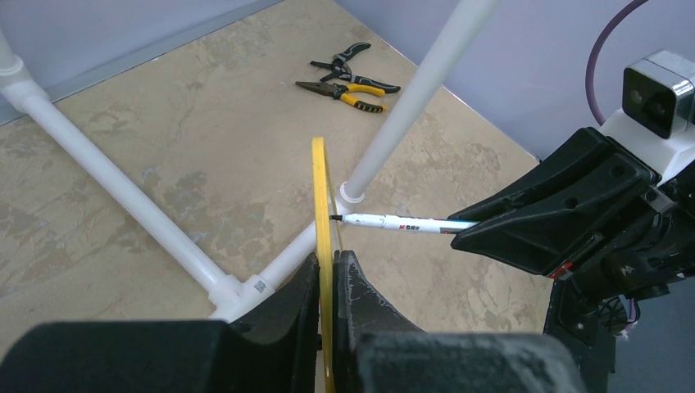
Work out how far left or right the marker is from the claw.
0.077 m to the right

How much farther forward along the gripper's pointing direction is the marker than the fingertips?
0.070 m

